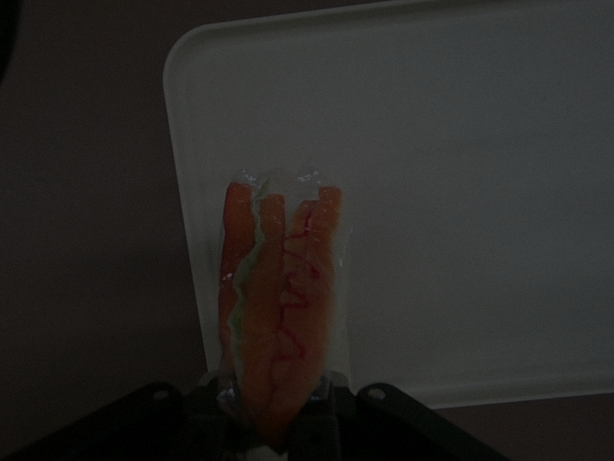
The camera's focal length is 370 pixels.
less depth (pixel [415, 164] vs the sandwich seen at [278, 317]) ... sandwich seen at [278, 317]
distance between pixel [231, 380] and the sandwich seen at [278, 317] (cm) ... 2.5
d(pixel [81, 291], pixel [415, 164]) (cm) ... 25.1
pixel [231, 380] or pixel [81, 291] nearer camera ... pixel [231, 380]
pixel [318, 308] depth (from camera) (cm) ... 11.5
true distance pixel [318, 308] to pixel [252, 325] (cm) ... 2.0
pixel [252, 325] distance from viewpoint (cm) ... 11.2
